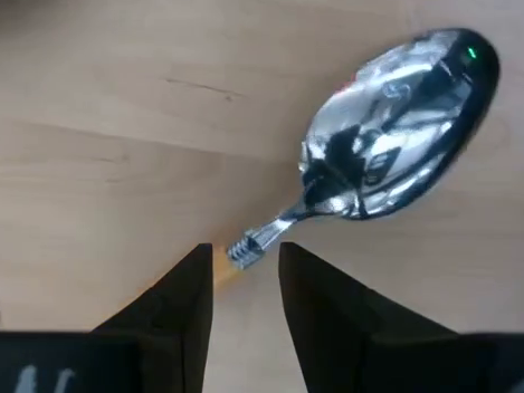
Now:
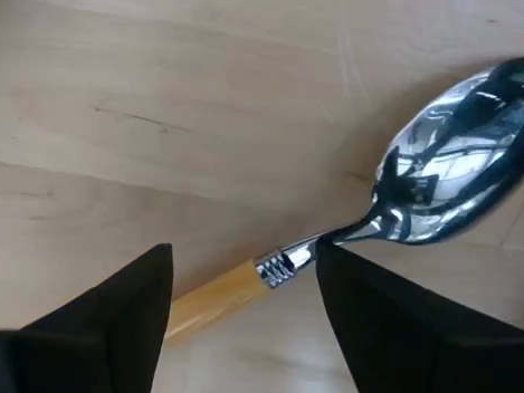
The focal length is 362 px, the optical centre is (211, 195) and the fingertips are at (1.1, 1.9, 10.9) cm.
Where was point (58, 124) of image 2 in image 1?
[133, 96]
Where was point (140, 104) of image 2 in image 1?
[207, 75]
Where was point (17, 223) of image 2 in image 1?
[95, 186]
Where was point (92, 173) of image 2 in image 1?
[159, 139]
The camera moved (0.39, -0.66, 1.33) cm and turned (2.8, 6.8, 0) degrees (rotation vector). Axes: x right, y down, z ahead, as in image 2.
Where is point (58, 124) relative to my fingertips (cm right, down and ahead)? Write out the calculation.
Match in image 1: (133, 96)
Lens distortion: small
Without the rotation = (133, 96) rotated by (-2.8, -6.8, 0) degrees = (88, 112)
Disparity in x = 88 - 58 = 30 px
Pixels from centre = 88 - 211 = -123 px
Depth = (focal length * move right - pixels from centre * move ahead) / disparity = (362 * 0.39 - (-123) * 1.33) / 30 = (141.18 - (-163.59)) / 30 = 304.77 / 30 = 10.2 cm
Right of the camera = (x - centre x) * depth / focal length = (58 - 211) * 10.2 / 362 = -4.3 cm
Down from the camera = (y - centre y) * depth / focal length = (124 - 195) * 10.2 / 362 = -2.0 cm
From the fingertips = (right, down, depth) - fingertips = (-4.3, -2.0, 10.2) - (1.1, 1.9, 10.9) = (-5.4, -3.9, -0.7) cm
Between the fingers? no
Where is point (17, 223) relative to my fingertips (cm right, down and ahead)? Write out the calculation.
Match in image 1: (95, 186)
Lens distortion: small
Without the rotation = (95, 186) rotated by (-2.8, -6.8, 0) degrees = (46, 204)
Disparity in x = 46 - 17 = 29 px
Pixels from centre = 46 - 211 = -165 px
Depth = (focal length * move right - pixels from centre * move ahead) / disparity = (362 * 0.39 - (-165) * 1.33) / 29 = (141.18 - (-219.45)) / 29 = 360.63 / 29 = 12.4 cm
Right of the camera = (x - centre x) * depth / focal length = (17 - 211) * 12.4 / 362 = -6.6 cm
Down from the camera = (y - centre y) * depth / focal length = (223 - 195) * 12.4 / 362 = 1.0 cm
From the fingertips = (right, down, depth) - fingertips = (-6.6, 1.0, 12.4) - (1.1, 1.9, 10.9) = (-7.7, -0.9, 1.5) cm
Between the fingers? no
